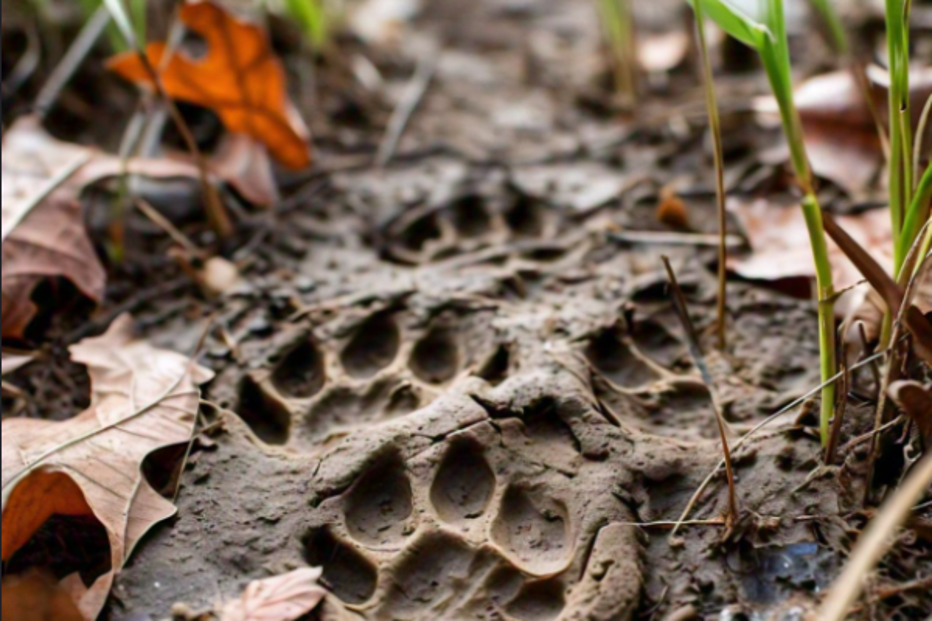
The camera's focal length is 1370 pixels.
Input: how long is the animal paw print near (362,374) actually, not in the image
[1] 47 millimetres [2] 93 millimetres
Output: [2]
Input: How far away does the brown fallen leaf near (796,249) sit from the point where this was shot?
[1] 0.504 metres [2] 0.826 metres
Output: [1]
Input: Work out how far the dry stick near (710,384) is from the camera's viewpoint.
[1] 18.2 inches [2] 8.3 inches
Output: [1]
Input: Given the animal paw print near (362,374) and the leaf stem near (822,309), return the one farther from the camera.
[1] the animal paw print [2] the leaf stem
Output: [1]
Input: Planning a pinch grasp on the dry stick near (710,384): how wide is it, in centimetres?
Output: 0.3 centimetres
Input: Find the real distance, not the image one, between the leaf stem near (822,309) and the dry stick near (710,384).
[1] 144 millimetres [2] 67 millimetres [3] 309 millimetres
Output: [2]
